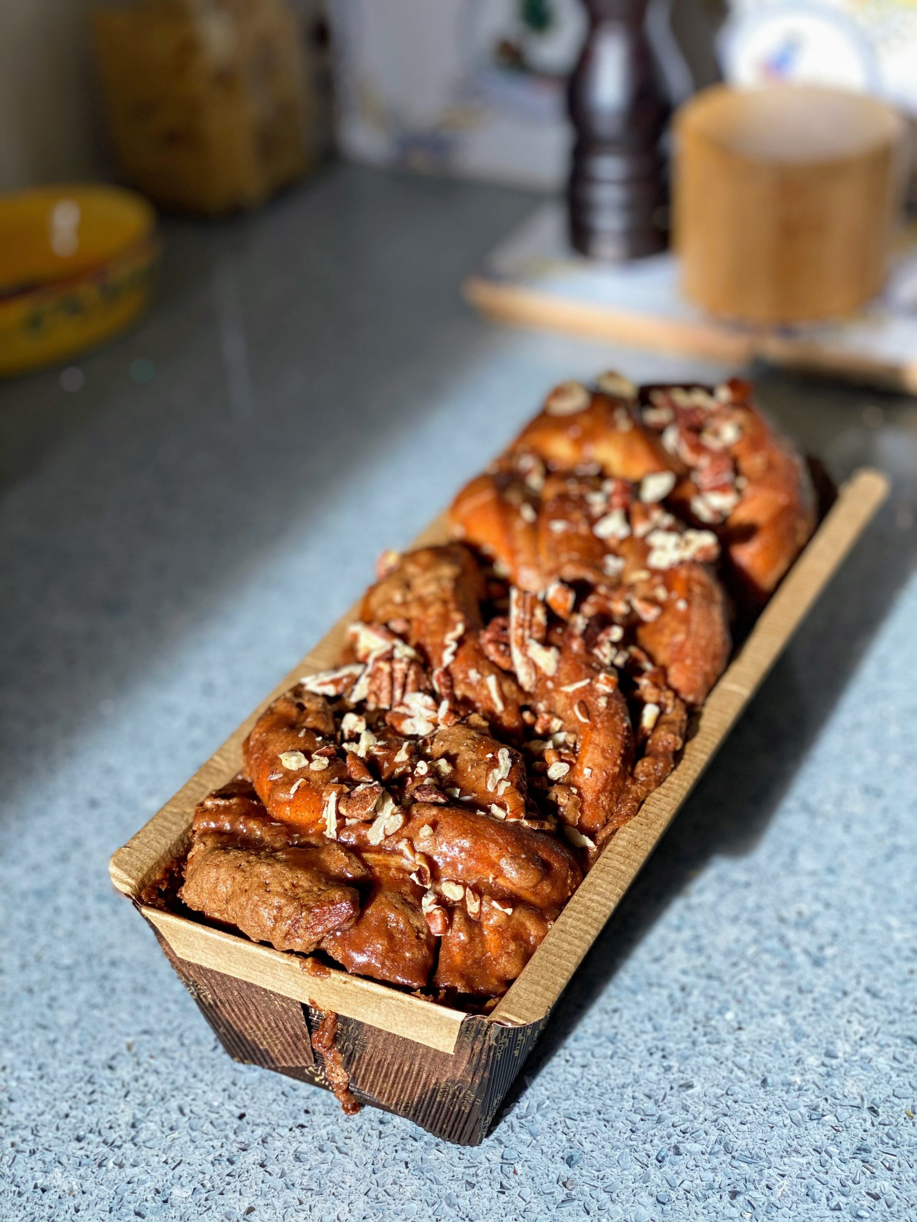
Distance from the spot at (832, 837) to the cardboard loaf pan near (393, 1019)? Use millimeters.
173 millimetres

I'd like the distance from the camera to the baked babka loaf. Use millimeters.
It's roughly 499 millimetres from the lens.

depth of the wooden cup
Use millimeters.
The wooden cup sits about 756 millimetres away.

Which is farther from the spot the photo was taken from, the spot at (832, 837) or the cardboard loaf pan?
The spot at (832, 837), I'd say.

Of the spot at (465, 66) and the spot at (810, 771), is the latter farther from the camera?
No

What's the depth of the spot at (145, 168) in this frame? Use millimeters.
The spot at (145, 168) sits about 979 millimetres away.

